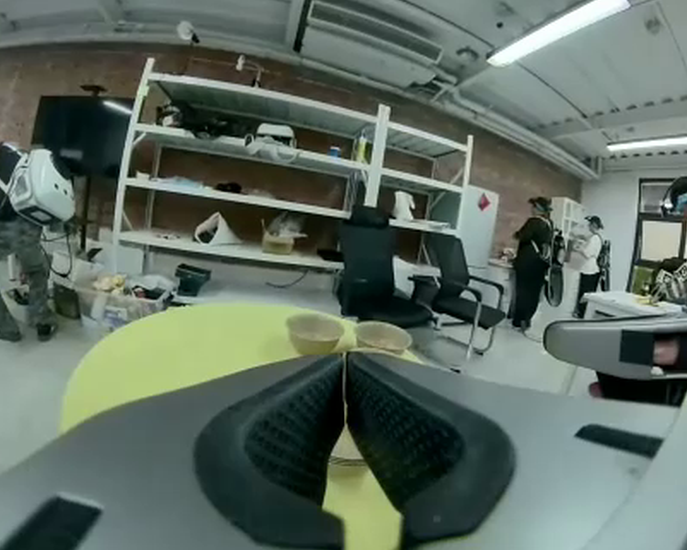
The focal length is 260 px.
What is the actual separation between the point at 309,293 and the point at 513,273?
2554mm

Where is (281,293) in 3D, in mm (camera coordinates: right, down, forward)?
(-608, 194, 2558)

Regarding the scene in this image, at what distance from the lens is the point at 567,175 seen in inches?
161.49

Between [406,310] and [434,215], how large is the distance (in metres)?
1.685

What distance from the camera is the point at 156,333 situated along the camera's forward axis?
1.506 ft

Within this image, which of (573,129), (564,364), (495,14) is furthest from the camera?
(573,129)

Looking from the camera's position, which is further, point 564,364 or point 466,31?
point 564,364

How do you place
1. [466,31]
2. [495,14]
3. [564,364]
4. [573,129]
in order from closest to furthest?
[495,14], [466,31], [564,364], [573,129]

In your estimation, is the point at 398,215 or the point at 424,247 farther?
the point at 424,247

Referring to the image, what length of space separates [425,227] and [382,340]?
2066 millimetres

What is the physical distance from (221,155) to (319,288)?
1762mm

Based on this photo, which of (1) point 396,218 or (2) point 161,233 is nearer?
(2) point 161,233

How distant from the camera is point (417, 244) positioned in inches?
125.43

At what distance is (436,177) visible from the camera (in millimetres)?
3076

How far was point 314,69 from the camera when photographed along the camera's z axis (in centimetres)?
233.0

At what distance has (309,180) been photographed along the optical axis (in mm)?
2633

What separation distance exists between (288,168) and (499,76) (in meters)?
2.850

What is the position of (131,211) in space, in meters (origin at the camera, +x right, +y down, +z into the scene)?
(-2.141, -0.558, 2.126)

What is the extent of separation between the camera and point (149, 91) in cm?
178.0

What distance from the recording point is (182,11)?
160.6cm

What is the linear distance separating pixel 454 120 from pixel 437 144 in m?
1.106

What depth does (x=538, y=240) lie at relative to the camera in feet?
8.902

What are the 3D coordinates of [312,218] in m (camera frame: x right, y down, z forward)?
(-0.332, -0.600, 2.711)
